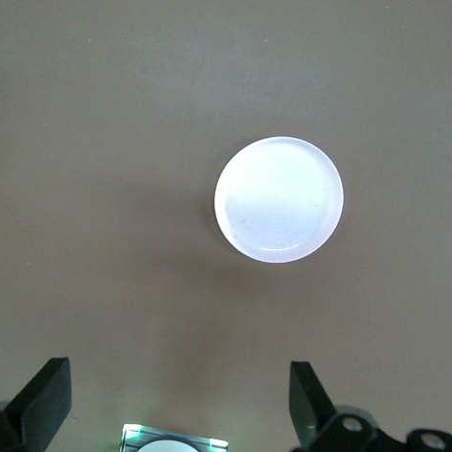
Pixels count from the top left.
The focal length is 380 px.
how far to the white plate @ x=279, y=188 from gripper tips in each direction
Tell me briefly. 4.7 inches right, 3.1 inches up and 15.7 inches forward to reach the white plate @ x=279, y=188.
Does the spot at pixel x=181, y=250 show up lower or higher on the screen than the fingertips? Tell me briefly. In the shot, the spot at pixel x=181, y=250 appears higher than the fingertips.
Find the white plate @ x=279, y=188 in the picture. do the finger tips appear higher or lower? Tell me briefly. The finger tips are lower in the picture.
